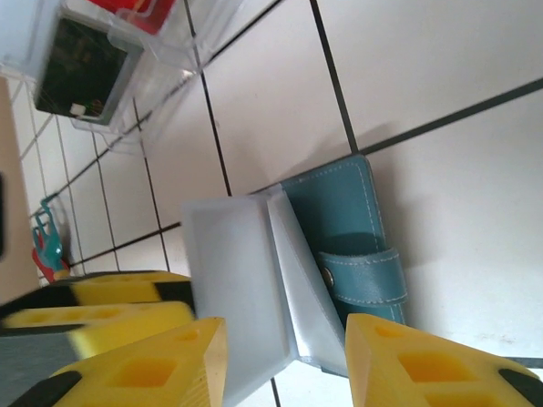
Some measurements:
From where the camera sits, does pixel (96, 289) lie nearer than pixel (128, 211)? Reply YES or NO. YES
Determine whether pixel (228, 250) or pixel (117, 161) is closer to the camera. pixel (228, 250)
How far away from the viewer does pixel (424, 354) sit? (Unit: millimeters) 69 mm
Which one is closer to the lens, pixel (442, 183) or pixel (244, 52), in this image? pixel (442, 183)
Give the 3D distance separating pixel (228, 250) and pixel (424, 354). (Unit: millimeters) 108 mm
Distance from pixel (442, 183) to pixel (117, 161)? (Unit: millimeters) 307 mm
